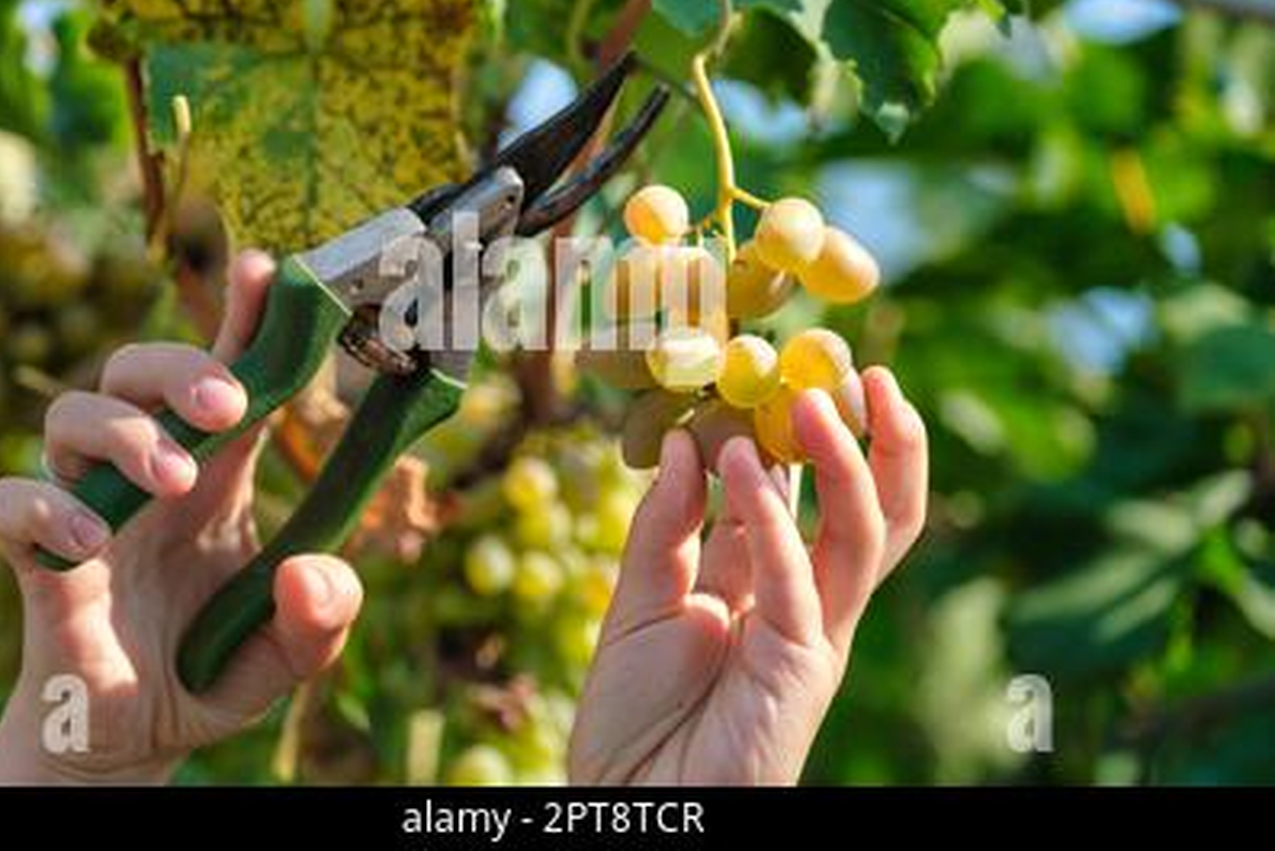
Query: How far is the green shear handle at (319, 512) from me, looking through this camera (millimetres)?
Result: Roughly 1029 millimetres
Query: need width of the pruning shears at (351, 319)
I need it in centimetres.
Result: Roughly 5.8 centimetres
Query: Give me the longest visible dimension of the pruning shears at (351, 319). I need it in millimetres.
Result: Roughly 198 millimetres
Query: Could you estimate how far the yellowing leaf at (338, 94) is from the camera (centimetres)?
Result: Roughly 112.8 centimetres
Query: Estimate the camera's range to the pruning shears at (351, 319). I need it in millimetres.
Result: Roughly 1004 millimetres
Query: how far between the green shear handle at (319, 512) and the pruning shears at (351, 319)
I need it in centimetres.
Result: Roughly 5.8 centimetres
